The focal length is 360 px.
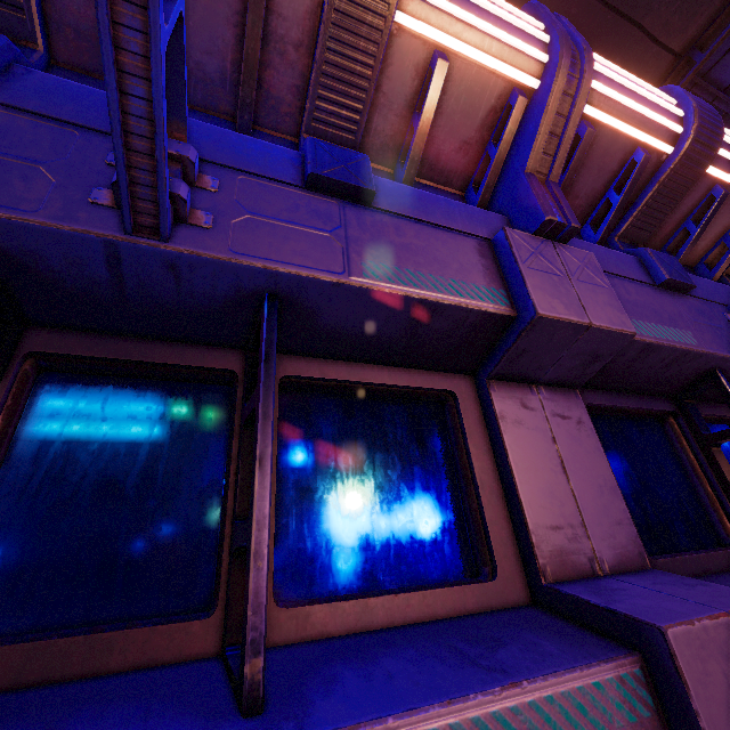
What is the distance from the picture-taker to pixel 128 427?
6.02 ft

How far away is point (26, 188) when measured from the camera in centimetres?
148

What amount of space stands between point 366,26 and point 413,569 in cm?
318

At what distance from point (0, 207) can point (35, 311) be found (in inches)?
18.8

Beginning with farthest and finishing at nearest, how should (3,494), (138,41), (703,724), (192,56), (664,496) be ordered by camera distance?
1. (664,496)
2. (192,56)
3. (3,494)
4. (703,724)
5. (138,41)

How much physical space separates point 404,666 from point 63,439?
1.77 meters

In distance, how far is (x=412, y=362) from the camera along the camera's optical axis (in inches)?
95.0

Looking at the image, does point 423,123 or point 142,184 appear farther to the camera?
point 423,123

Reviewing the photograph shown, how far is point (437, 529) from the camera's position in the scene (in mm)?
2158

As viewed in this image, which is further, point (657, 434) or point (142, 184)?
point (657, 434)

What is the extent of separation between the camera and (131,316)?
1.80 metres

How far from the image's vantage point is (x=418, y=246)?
7.39ft

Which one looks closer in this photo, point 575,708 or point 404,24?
point 575,708

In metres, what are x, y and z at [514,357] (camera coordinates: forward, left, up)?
(2.38, -0.98, 0.05)

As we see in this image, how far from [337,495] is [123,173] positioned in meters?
1.77

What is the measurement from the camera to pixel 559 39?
99.7 inches

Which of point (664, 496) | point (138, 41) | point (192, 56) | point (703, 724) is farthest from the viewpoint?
point (664, 496)

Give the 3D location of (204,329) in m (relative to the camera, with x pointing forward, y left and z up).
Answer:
(1.93, 0.85, 0.19)

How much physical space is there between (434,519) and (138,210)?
2.17 metres

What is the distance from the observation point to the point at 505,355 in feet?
7.72

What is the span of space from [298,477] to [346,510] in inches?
12.7

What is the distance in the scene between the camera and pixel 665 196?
134 inches

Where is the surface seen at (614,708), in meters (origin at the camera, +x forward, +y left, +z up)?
(1.32, -0.90, -1.24)
